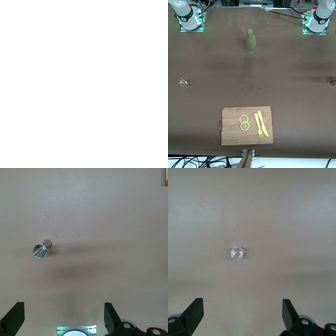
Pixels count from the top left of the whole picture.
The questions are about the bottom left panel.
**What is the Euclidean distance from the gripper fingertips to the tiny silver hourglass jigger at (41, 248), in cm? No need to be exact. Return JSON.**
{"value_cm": 32}

